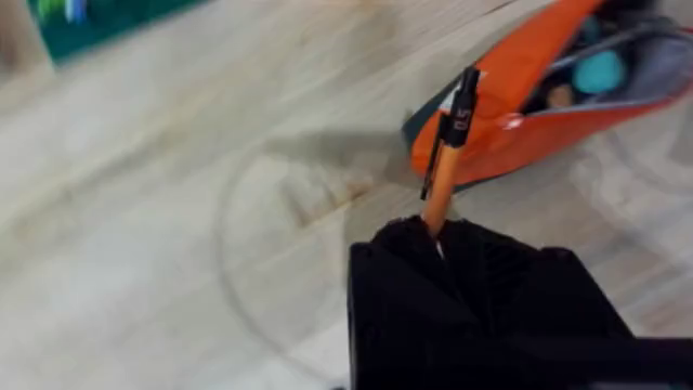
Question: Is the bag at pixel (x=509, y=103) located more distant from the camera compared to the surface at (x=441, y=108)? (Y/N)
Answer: N

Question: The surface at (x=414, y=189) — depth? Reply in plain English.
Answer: Close to 14.2 inches.

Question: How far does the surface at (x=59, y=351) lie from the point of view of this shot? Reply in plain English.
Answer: Depth: 14.6 inches.

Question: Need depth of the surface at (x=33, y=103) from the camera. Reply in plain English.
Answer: It's roughly 14.2 inches from the lens.

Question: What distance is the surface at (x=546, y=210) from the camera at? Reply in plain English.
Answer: The depth is 14.1 inches.

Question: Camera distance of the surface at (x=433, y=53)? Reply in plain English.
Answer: It's roughly 13.9 inches from the lens.

